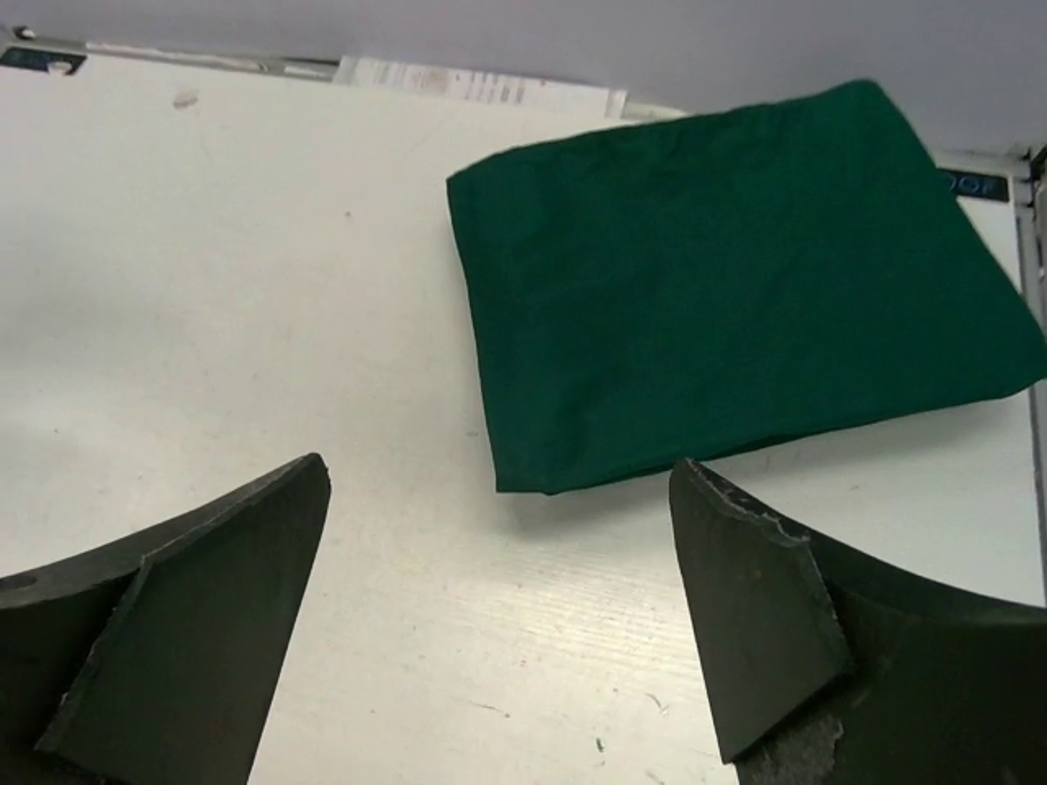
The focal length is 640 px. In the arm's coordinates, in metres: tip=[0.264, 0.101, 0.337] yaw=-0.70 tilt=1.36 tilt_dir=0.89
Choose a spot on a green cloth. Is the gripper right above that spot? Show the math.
Green cloth: pixel (758, 277)
Going straight down, the gripper lands at: (554, 639)
Offset right in the image ≈ 0.158 m
Offset up in the image ≈ 0.247 m
Image right, in the arm's axes = (cos(yaw), sin(yaw)) = (cos(-0.70), sin(-0.70)) = (0.765, -0.644)
Image up, in the arm's axes = (-sin(yaw), cos(yaw)) = (0.644, 0.765)
Move = offset right * image right + offset up * image up = 0.158 * (0.765, -0.644) + 0.247 * (0.644, 0.765) = (0.280, 0.087) m
New position = tip + move = (0.264, 0.101) + (0.280, 0.087) = (0.544, 0.188) m
Length of the move = sqrt(0.280^2 + 0.087^2) = 0.293 m
Lined up (within 0.02 m)? 0.293 >= 0.02, so no
